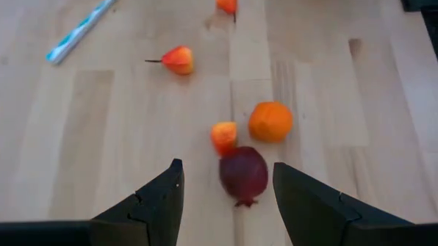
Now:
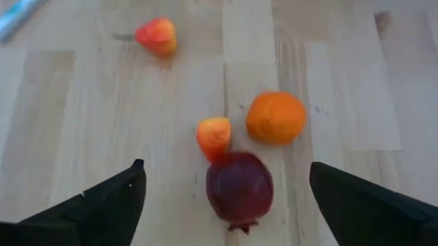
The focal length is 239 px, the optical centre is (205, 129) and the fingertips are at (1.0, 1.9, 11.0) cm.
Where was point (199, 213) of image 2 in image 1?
[213, 194]
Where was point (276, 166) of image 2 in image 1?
[272, 159]
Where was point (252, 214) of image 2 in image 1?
[251, 194]
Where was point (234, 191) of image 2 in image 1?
[239, 177]
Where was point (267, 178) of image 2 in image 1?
[263, 166]
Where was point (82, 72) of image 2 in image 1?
[120, 87]
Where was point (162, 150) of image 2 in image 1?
[184, 147]
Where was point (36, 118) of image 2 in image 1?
[85, 123]
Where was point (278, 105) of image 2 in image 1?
[272, 112]
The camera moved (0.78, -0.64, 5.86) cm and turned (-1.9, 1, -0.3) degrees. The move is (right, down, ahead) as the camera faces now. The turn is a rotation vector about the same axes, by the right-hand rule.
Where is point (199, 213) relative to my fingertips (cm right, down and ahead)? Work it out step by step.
Same point in image 1: (213, 194)
Lens distortion: small
Corrected for the turn = (213, 194) rotated by (1.9, -1, 0.3) degrees = (208, 186)
Shift in y = 186 - 213 = -27 px
Pixels from centre = 186 - 129 = 57 px
Depth = (focal length * move down - pixels from centre * move ahead) / shift = (239 * (-0.64) - 57 * 5.86) / (-27) = (-152.96 - 334.02) / (-27) = -486.98 / (-27) = 18.0 cm
Right of the camera = (x - centre x) * depth / focal length = (199 - 205) * 18.0 / 239 = -0.5 cm
Down from the camera = (y - centre y) * depth / focal length = (213 - 129) * 18.0 / 239 = 6.3 cm
Offset = (right, down, depth) - fingertips = (-0.5, 6.3, 18.0) - (1.0, 1.9, 11.0) = (-1.5, 4.4, 7.0) cm
Between the fingers? no
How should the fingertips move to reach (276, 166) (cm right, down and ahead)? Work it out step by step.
Same point in image 1: (272, 159)
Lens distortion: small
Corrected for the turn = (272, 159) rotated by (1.9, -1, 0.3) degrees = (267, 151)
Shift in y = 151 - 166 = -15 px
Pixels from centre = 151 - 129 = 22 px
Depth = (focal length * move down - pixels from centre * move ahead) / shift = (239 * (-0.64) - 22 * 5.86) / (-15) = (-152.96 - 128.92) / (-15) = -281.88 / (-15) = 18.8 cm
Right of the camera = (x - centre x) * depth / focal length = (276 - 205) * 18.8 / 239 = 5.6 cm
Down from the camera = (y - centre y) * depth / focal length = (166 - 129) * 18.8 / 239 = 2.9 cm
Offset = (right, down, depth) - fingertips = (5.6, 2.9, 18.8) - (1.0, 1.9, 11.0) = (4.6, 1.0, 7.8) cm
Between the fingers? no
